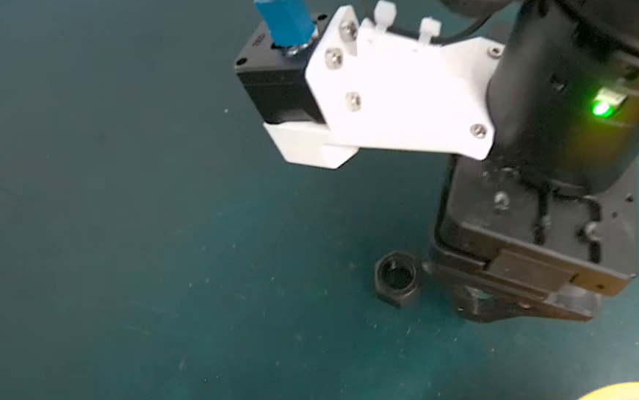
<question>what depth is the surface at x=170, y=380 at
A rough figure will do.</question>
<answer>26 cm.</answer>
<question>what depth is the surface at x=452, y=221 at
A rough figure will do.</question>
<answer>15 cm.</answer>
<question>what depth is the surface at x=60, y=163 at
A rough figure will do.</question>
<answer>32 cm.</answer>
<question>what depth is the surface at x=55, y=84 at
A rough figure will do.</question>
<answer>34 cm.</answer>
